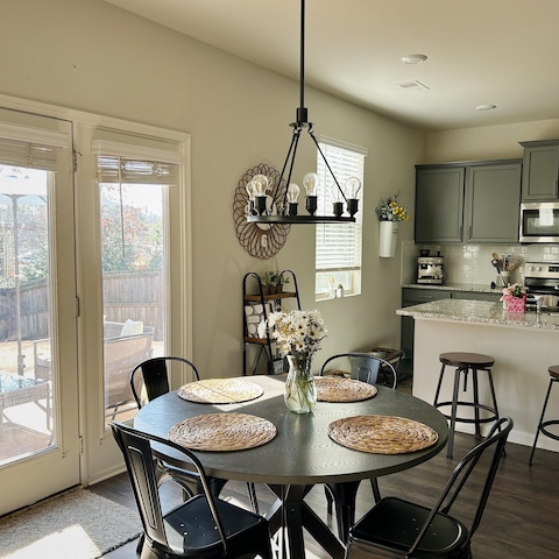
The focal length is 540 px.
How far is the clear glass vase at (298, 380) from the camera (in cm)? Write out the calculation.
Edge pixels: (299, 355), (301, 414)
Real span: about 25.4 cm
Span in pixels = sqrt((301 - 299)^2 + (414 - 355)^2) = 59 px
Distance = focal length * real span / span in pixels = 540 * 25.4 / 59 = 232.5 cm
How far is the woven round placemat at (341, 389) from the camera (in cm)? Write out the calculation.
Edge pixels: (315, 389), (377, 389)
Real span: about 30.5 cm
Span in pixels = 377 - 315 = 62 px
Distance = focal length * real span / span in pixels = 540 * 30.5 / 62 = 265.6 cm
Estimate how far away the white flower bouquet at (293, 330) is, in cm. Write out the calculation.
Edge pixels: (258, 333), (327, 331)
Real span: about 28.3 cm
Span in pixels = sqrt((327 - 258)^2 + (333 - 331)^2) = 69 px
Distance = focal length * real span / span in pixels = 540 * 28.3 / 69 = 221.5 cm
